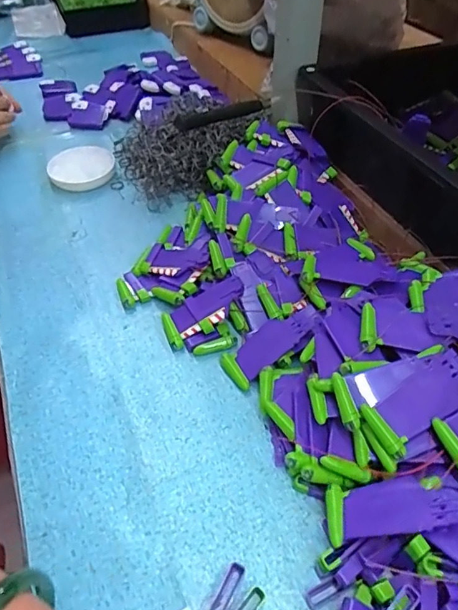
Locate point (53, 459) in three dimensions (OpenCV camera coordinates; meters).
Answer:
(-0.145, 0.127, 0.406)

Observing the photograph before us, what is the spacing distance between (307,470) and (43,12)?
1.299 meters

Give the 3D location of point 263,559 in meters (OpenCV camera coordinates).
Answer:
(0.025, 0.183, 0.355)

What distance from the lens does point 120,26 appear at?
3.601 ft

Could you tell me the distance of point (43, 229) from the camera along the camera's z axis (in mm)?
604

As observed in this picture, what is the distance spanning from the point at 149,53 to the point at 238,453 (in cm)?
86.6

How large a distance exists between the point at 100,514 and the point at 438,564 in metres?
0.241

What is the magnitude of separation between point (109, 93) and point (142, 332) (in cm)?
51.6

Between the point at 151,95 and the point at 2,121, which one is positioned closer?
the point at 2,121

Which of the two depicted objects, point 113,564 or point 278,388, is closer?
point 113,564

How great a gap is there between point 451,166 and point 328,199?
0.470 ft

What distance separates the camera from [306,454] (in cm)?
37.8

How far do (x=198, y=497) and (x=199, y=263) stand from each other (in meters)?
0.233

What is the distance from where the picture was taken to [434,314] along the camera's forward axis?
391 millimetres

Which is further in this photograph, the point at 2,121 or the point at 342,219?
the point at 2,121

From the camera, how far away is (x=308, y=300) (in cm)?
46.6

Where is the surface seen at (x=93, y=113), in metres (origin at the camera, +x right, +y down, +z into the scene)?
(-0.224, -0.319, 0.782)

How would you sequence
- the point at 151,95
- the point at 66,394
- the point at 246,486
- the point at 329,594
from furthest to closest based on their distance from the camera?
the point at 151,95
the point at 66,394
the point at 246,486
the point at 329,594

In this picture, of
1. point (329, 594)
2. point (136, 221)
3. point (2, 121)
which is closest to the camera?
point (329, 594)

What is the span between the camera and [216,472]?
15.58 inches

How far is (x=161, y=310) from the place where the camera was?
51.2 cm

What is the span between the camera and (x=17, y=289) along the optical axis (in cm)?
54.5

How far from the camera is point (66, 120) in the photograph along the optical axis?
0.778m
